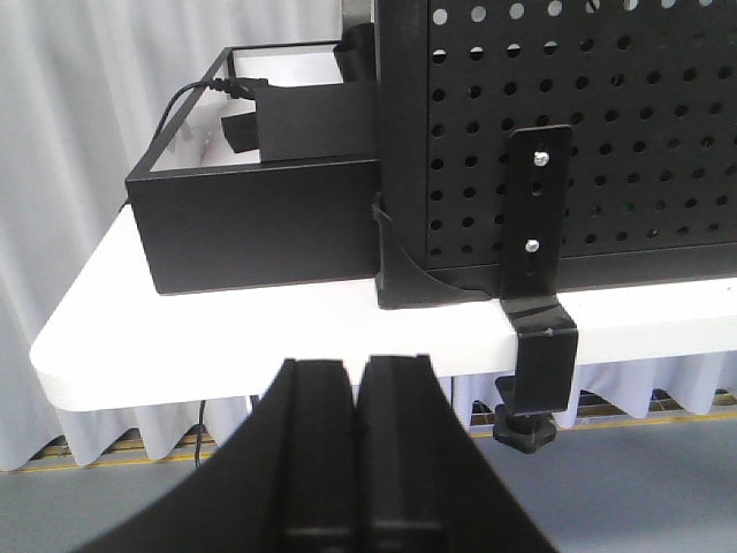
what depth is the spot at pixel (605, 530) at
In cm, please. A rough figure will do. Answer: Its depth is about 111 centimetres.
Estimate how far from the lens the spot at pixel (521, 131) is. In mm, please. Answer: Maybe 264 millimetres.
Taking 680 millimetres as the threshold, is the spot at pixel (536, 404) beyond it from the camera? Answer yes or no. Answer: No.
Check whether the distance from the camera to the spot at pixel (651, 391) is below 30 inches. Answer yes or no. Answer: No.
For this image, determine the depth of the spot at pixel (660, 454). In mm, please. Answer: Roughly 1265 millimetres from the viewpoint.
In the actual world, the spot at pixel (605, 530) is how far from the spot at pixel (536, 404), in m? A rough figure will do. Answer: I get 1.01 metres.
